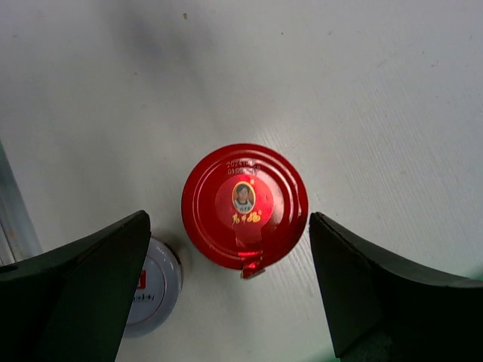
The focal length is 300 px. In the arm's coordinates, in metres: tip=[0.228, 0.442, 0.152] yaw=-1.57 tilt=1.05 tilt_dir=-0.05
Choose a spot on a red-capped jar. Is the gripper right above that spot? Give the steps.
Red-capped jar: at (245, 201)
Where the gripper would land: (229, 218)
Offset right in the image ≈ 0.008 m
Offset up in the image ≈ 0.008 m
Image right, in the arm's axes = (cos(yaw), sin(yaw)) = (cos(-1.57), sin(-1.57)) = (0.001, -1.000)
Image up, in the arm's axes = (-sin(yaw), cos(yaw)) = (1.000, 0.001)
Move = offset right × image right + offset up × image up = 0.008 × (0.001, -1.000) + 0.008 × (1.000, 0.001) = (0.008, -0.008) m
Goal = tip + move = (0.228, 0.442) + (0.008, -0.008) = (0.236, 0.434) m
Distance to move = √(0.008² + (-0.008)²) = 0.011 m
Lined up (within 0.02 m)? 0.011 < 0.02, so yes
